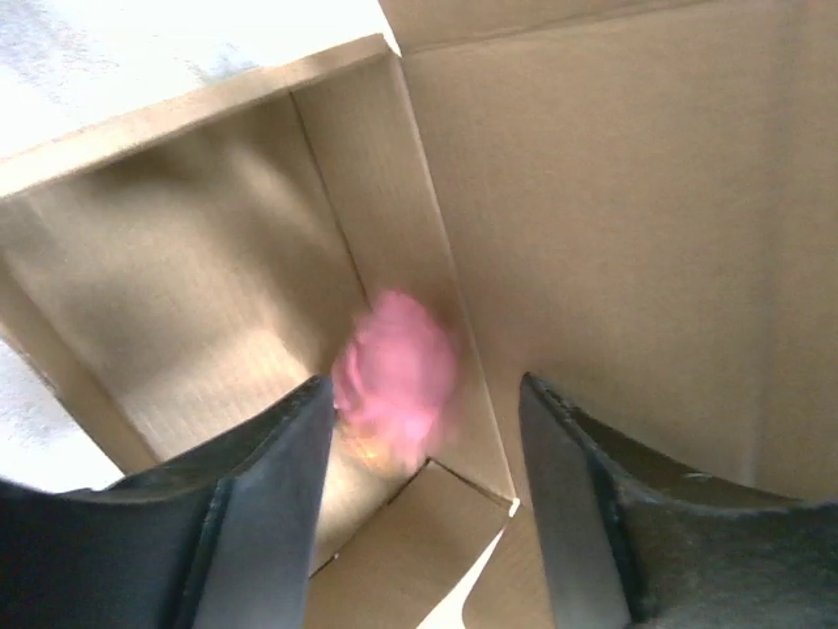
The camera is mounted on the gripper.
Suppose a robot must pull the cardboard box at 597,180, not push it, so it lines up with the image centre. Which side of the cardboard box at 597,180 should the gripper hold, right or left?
left

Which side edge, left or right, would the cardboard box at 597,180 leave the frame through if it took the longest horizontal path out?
left

